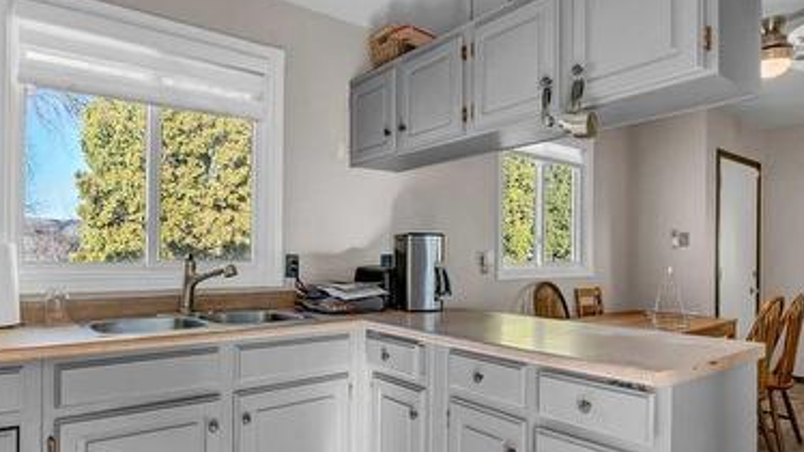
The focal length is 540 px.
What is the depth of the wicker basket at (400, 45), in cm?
277.9
